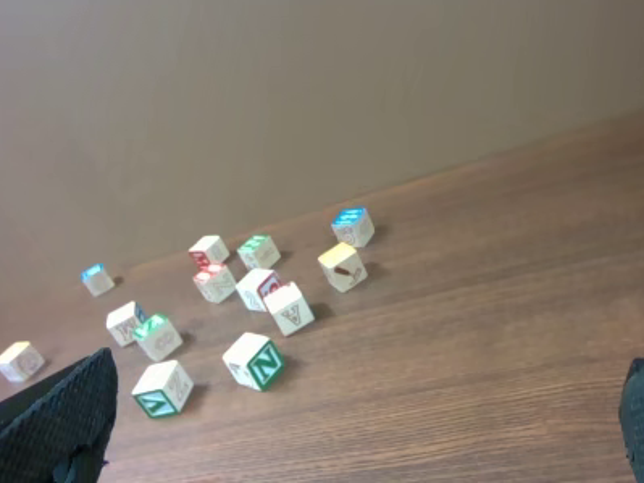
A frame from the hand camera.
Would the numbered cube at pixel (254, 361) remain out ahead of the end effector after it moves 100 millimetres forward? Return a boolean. true
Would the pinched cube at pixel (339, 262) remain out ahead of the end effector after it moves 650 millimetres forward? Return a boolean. false
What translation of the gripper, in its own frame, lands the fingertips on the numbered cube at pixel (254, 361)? The TCP reaches the numbered cube at pixel (254, 361) after a tool-frame translation of 90 millimetres left, 215 millimetres down and 239 millimetres forward.
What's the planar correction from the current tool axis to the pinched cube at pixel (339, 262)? In the gripper's own frame, pointing the fingers straight at the pinched cube at pixel (339, 262) calls for a shift of 29 millimetres left and 183 millimetres down.
